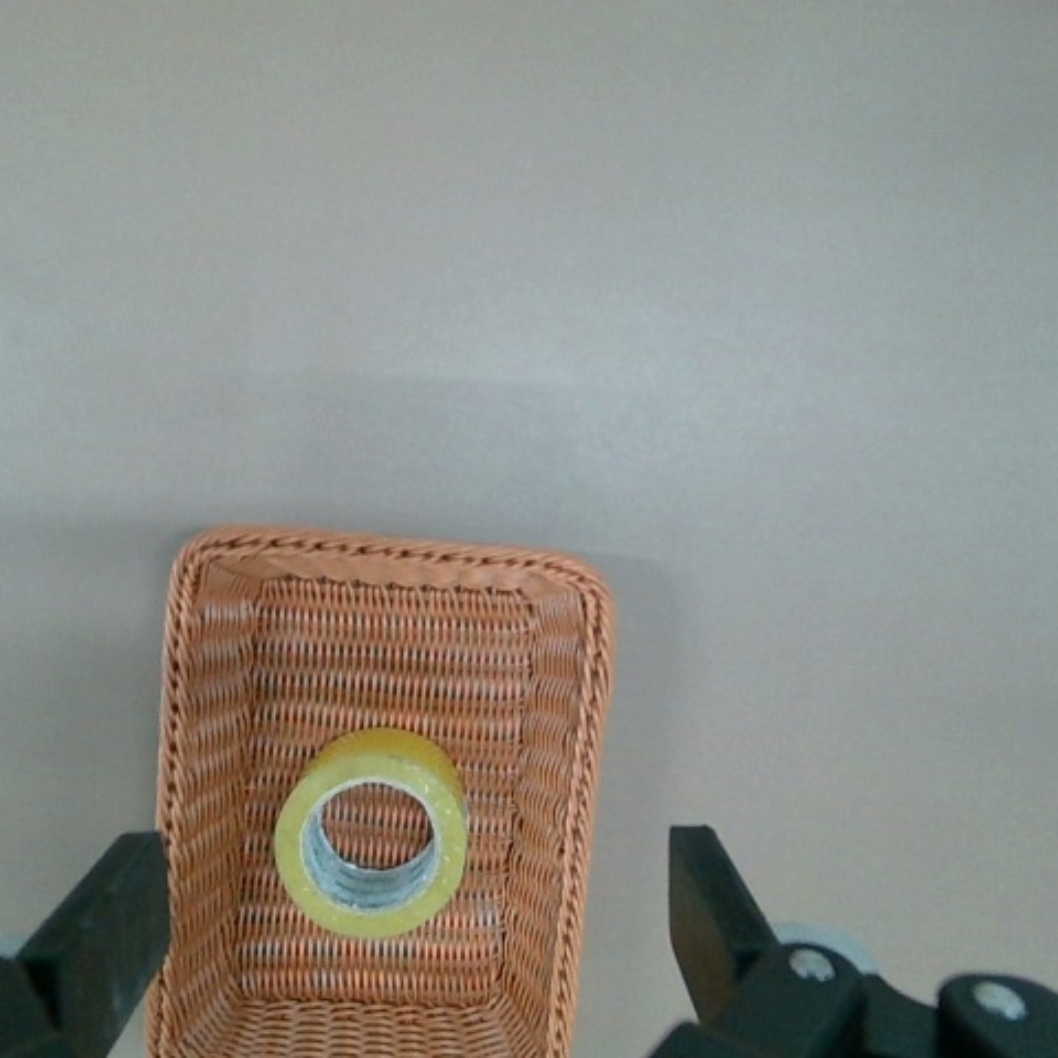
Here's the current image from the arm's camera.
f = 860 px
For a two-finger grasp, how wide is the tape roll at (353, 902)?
10.8 centimeters.

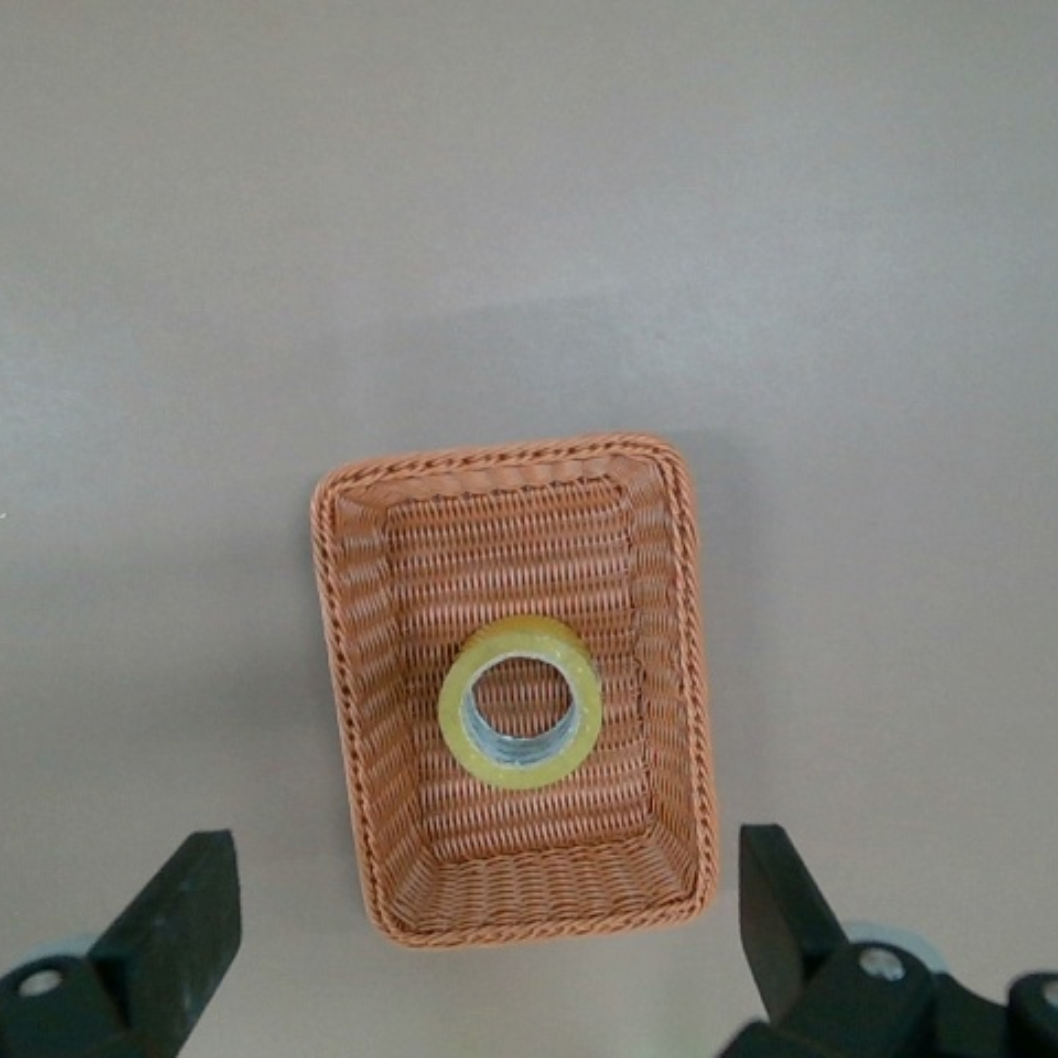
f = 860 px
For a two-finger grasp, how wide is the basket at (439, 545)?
24.4 centimeters.

